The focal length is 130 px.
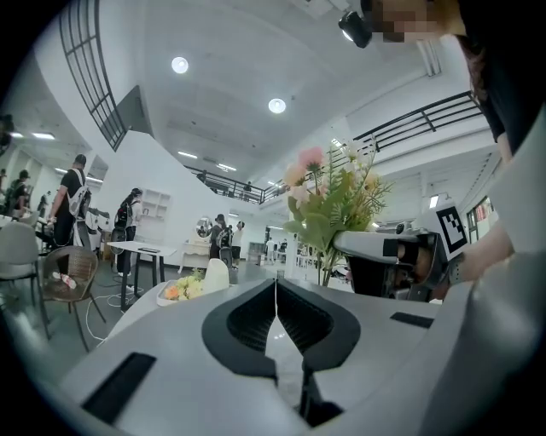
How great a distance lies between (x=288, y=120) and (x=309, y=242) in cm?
473.6

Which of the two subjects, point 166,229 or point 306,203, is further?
point 166,229

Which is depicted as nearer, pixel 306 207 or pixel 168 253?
pixel 306 207

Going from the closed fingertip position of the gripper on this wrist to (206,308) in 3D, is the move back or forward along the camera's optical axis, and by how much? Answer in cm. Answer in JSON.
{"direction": "back", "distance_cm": 4.8}

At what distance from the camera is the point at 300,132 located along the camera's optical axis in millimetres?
3953

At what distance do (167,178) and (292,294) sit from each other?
154.67 inches

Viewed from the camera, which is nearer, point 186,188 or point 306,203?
point 306,203

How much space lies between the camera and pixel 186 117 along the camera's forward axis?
11.371ft

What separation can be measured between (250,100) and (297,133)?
190.8 cm

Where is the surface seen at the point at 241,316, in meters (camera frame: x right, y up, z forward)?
(-0.018, -0.058, 0.063)

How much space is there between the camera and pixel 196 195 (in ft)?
10.54

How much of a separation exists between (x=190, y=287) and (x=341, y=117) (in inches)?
190.03

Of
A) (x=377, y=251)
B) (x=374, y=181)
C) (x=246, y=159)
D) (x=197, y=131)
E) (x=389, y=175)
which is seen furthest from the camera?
(x=246, y=159)

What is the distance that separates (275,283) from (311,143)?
16.401 feet

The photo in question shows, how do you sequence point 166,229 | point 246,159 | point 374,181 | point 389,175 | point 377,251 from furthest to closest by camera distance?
point 246,159, point 166,229, point 389,175, point 374,181, point 377,251

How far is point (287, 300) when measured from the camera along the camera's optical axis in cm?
8.6

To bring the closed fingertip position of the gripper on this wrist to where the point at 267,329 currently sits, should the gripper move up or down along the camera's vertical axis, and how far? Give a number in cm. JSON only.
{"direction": "down", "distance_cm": 3.8}

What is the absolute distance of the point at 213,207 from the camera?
3.55 metres

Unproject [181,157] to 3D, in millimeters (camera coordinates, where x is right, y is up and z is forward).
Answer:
(-4127, 2688, 4746)

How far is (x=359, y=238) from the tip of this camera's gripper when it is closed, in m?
0.09

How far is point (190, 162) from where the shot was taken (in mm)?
4990

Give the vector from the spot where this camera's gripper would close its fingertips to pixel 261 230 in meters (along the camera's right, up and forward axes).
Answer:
(-0.577, -0.547, 5.930)

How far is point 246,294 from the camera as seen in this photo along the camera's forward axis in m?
0.08

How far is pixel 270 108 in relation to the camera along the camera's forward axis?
3.02m

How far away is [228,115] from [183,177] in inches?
102.96

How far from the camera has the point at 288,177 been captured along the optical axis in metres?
0.18

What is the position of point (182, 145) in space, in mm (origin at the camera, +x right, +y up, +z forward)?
(-3936, 3140, 4435)
